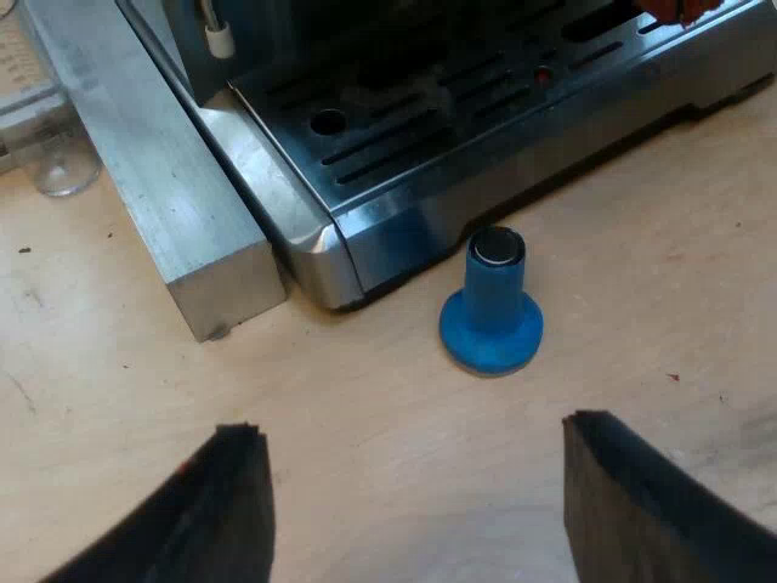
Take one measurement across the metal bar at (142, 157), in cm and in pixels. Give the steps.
Real size ~ 5.0 cm
Edges: (110, 175), (195, 129)
Size in the image = sqrt((195 - 110)**2 + (175 - 129)**2) = 97 px
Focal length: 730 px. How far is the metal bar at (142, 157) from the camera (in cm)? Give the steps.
Distance = focal length * real size / size in the image = 730 * 5.0 / 97 = 37.6 cm
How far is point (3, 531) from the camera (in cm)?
32.9
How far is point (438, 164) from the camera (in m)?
0.360
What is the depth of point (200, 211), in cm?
36.0
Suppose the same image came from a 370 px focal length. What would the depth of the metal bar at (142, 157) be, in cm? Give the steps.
Distance = focal length * real size / size in the image = 370 * 5.0 / 97 = 19.1 cm
